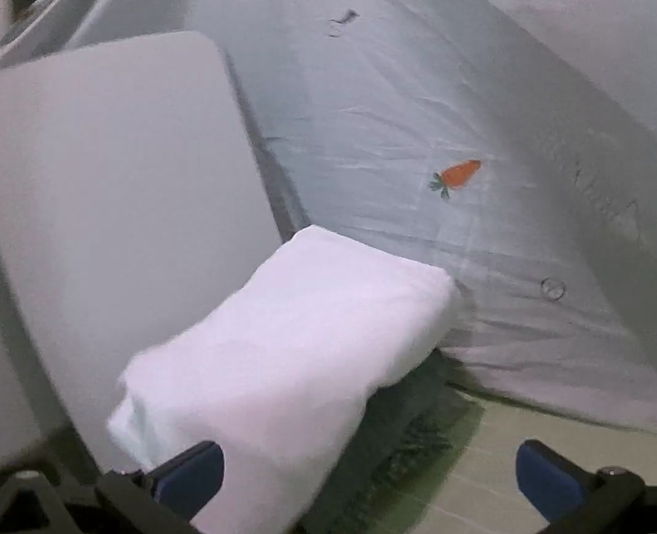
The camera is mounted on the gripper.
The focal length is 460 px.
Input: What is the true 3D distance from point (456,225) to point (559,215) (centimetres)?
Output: They're about 12.9 cm apart.
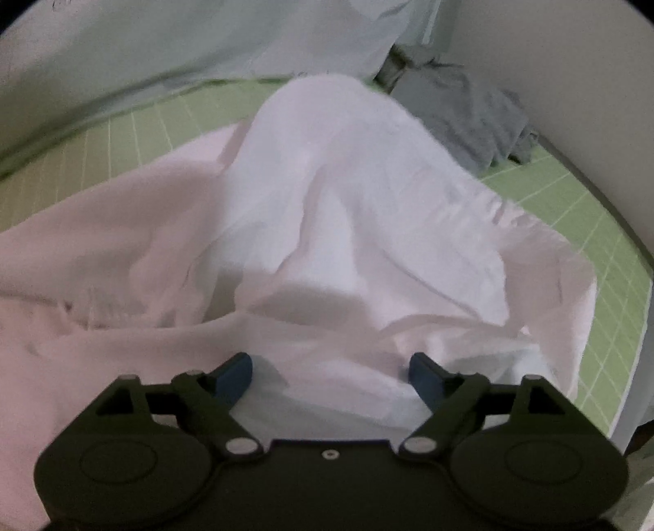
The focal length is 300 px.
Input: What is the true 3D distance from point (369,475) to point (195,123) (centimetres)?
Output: They're about 39.7 cm apart.
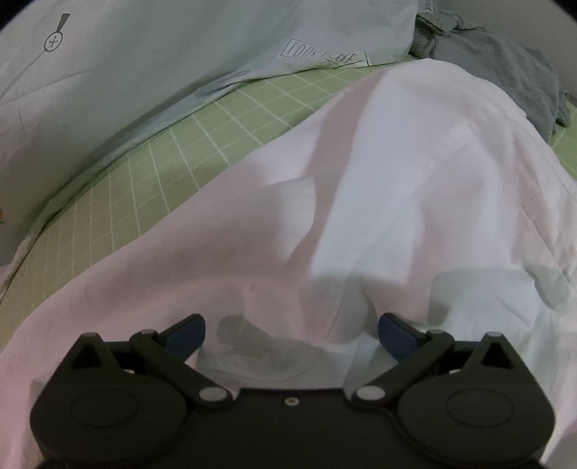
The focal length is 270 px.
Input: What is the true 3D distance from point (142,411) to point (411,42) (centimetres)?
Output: They're about 48.4 cm apart.
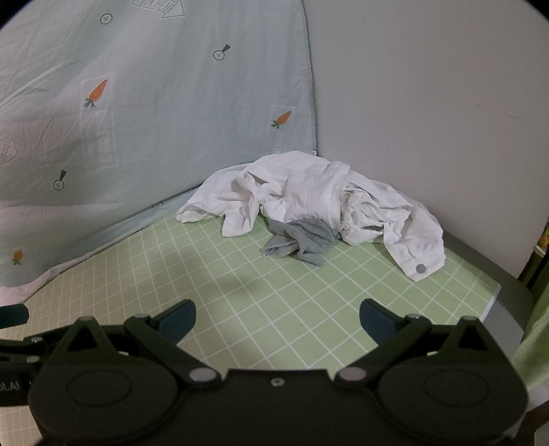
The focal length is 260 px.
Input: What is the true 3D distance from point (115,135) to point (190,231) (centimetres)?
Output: They're about 28.5 cm apart.
